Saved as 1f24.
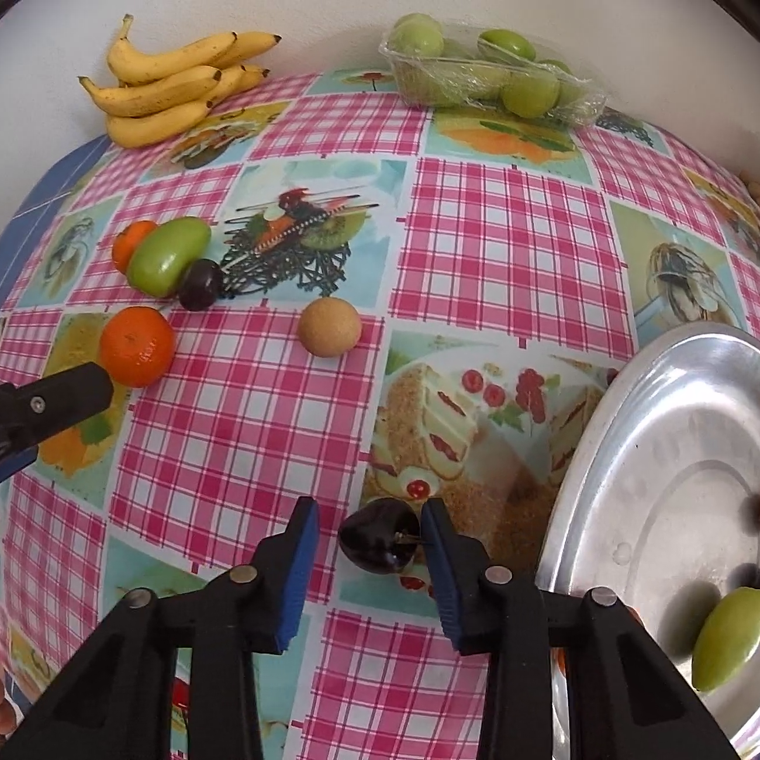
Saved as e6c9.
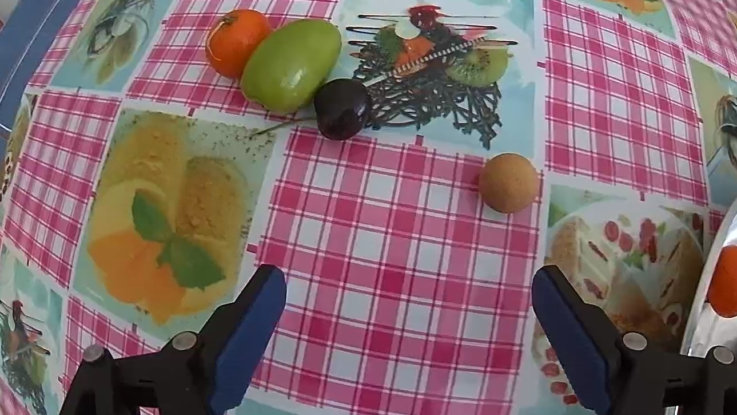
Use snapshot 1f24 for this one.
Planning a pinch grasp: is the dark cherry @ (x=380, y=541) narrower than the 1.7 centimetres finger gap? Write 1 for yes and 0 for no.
0
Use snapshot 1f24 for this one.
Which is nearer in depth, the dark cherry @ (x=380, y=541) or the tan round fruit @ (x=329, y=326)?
the dark cherry
